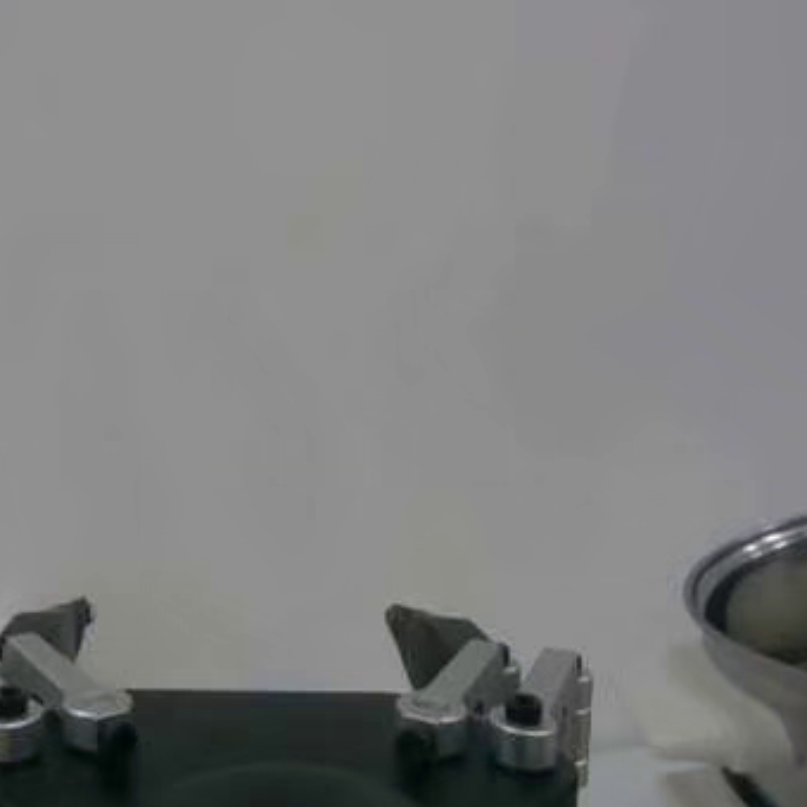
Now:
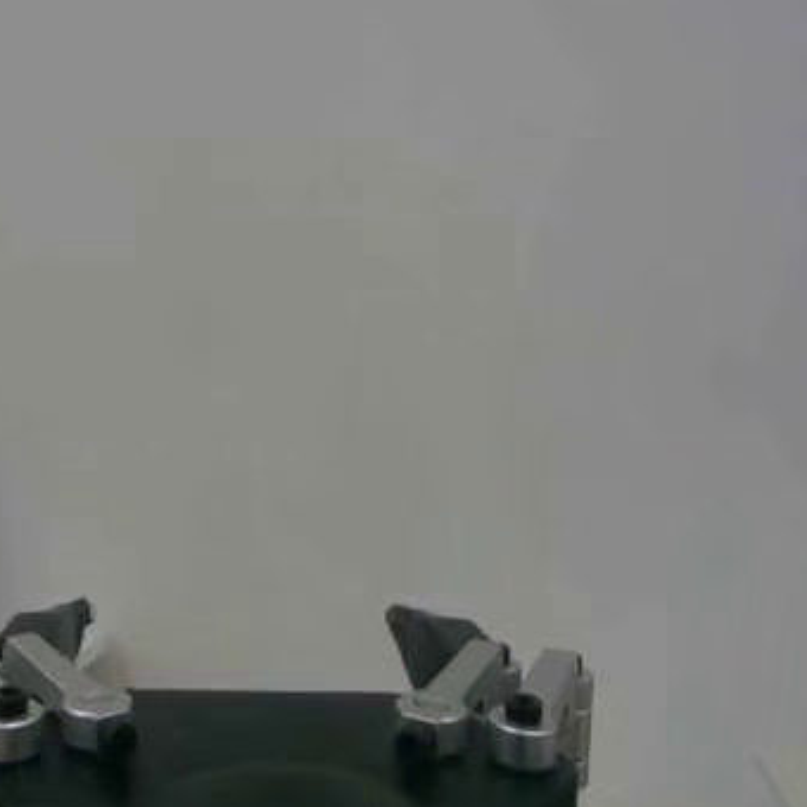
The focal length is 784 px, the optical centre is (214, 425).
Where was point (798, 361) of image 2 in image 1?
[653, 312]
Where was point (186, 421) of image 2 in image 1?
[80, 403]
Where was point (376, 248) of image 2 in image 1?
[257, 219]
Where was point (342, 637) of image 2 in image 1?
[248, 606]
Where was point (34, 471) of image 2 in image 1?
out of view
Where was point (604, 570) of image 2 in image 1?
[490, 521]
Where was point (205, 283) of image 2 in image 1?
[90, 263]
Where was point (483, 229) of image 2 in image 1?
[359, 197]
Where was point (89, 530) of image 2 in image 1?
out of view
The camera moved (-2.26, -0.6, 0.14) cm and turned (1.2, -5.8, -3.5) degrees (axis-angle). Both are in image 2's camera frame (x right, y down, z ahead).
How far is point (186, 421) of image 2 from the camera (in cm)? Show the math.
Same point in image 1: (80, 403)
Lens distortion: small
With the camera's turn undone = (80, 403) rotated by (-1.2, 5.8, 3.5) degrees = (162, 414)
Shift in x = 162 - 186 = -24 px
Pixels from centre = 162 - 214 = -52 px
Depth = (focal length × move right - pixels from centre × move ahead) / shift = (784 × (-2.26) - (-52) × 0.14) / (-24) = (-1771.84 - (-7.28)) / (-24) = -1764.56 / (-24) = 73.5 cm
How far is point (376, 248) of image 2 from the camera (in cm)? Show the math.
Same point in image 1: (257, 219)
Lens distortion: small
With the camera's turn undone = (257, 219) rotated by (-1.2, 5.8, 3.5) degrees = (349, 240)
Shift in x = 349 - 376 = -27 px
Pixels from centre = 349 - 214 = 135 px
Depth = (focal length × move right - pixels from centre × move ahead) / shift = (784 × (-2.26) - 135 × 0.14) / (-27) = (-1771.84 - 18.9) / (-27) = -1790.74 / (-27) = 66.3 cm
